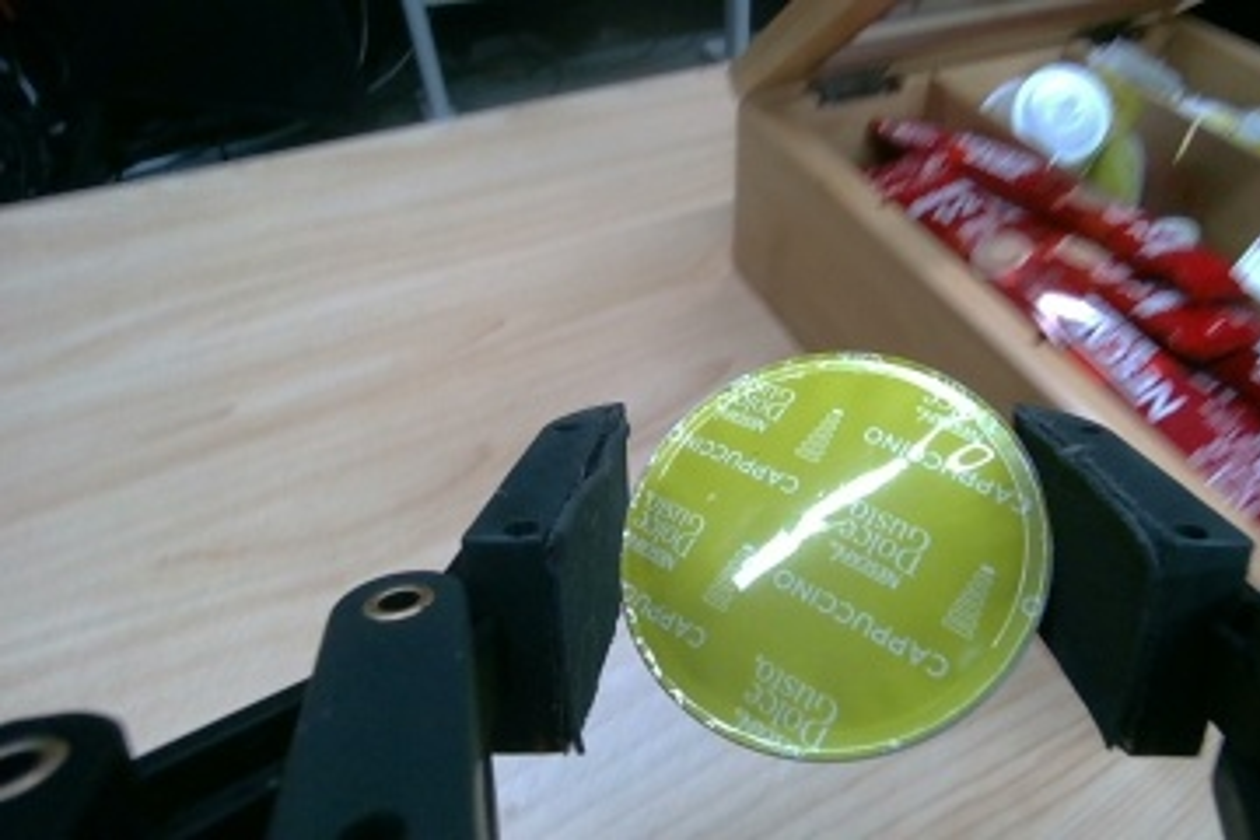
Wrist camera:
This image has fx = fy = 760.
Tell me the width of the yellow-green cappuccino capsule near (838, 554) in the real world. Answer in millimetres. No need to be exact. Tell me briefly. The yellow-green cappuccino capsule near (838, 554) is roughly 46 millimeters across.
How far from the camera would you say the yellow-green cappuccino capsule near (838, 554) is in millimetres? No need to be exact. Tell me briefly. From the lens, the yellow-green cappuccino capsule near (838, 554) is about 80 millimeters away.
